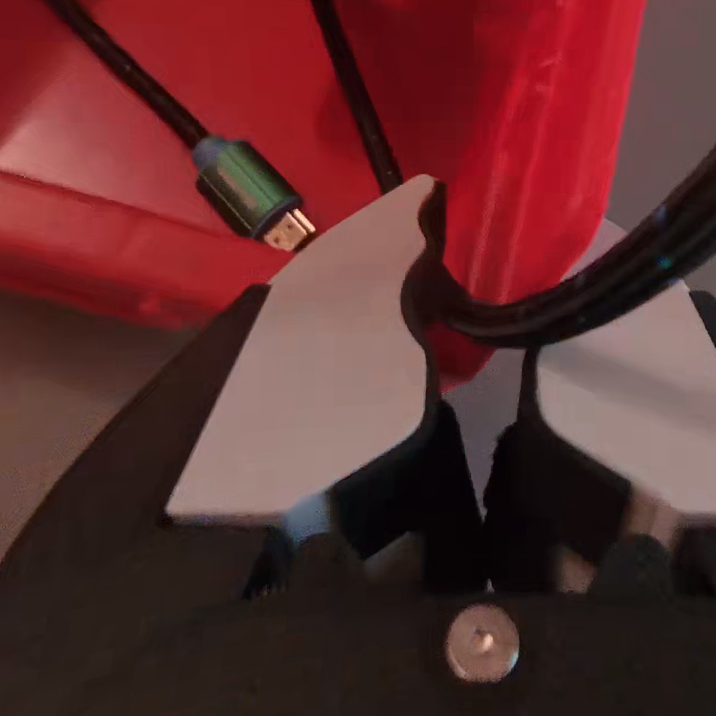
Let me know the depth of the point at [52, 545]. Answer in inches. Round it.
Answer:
3 inches
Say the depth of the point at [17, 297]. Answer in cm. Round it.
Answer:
17 centimeters
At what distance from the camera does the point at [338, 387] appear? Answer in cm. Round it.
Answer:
8 centimeters
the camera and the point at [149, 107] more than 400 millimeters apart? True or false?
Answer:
false
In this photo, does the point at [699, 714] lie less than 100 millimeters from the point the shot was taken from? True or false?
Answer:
true
